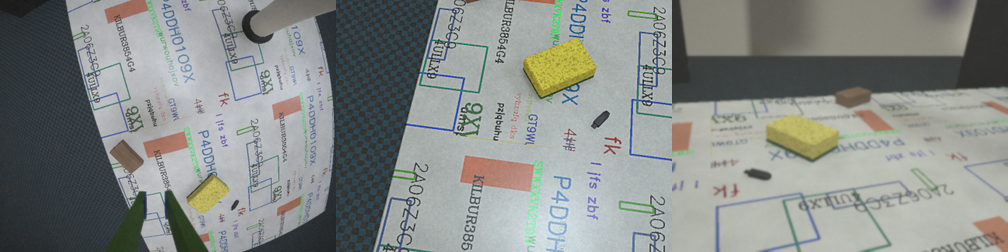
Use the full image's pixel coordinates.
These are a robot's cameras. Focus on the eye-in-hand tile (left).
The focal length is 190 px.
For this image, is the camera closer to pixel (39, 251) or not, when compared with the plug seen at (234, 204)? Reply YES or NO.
NO
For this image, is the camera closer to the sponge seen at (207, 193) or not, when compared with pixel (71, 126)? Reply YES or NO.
YES
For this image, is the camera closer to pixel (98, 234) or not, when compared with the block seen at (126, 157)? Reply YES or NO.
NO
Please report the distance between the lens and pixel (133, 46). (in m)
0.410 metres from the camera.
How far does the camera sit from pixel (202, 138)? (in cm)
Pixel (202, 138) sits about 46.1 centimetres away.
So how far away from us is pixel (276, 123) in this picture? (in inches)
Looks like 18.0 inches.
